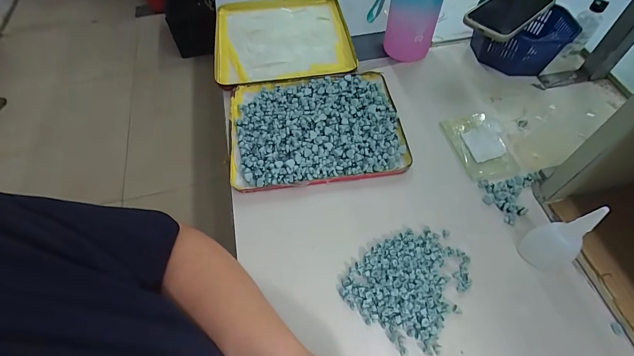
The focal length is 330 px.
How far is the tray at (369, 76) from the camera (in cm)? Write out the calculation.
Edge pixels: (228, 141), (400, 121)
Physical span ≈ 25.5 cm
Span in pixels = √((400 − 228)² + (141 − 121)²) = 173 px
Distance from the camera = focal length × physical span ÷ span in pixels = 330 × 25.5 ÷ 173 = 48.6 cm
